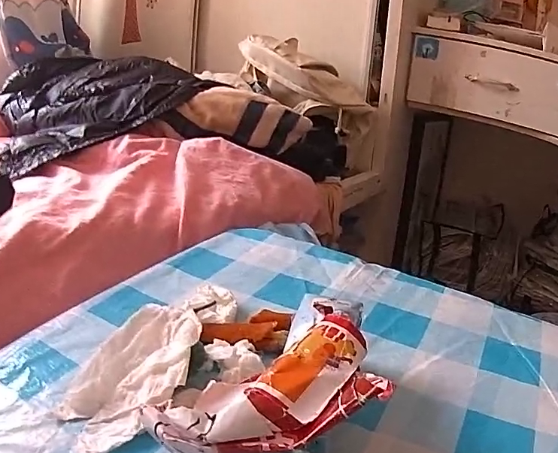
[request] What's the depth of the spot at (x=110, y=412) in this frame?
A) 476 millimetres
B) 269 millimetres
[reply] B) 269 millimetres
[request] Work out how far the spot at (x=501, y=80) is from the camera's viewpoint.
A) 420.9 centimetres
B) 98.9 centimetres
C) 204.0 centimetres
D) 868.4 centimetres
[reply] B) 98.9 centimetres
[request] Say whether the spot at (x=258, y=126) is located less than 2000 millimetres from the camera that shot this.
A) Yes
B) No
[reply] A) Yes
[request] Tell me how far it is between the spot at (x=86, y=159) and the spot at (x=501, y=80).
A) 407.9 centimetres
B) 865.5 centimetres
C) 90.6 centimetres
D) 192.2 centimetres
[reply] C) 90.6 centimetres
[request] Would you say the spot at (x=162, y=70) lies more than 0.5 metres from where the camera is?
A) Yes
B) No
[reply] A) Yes
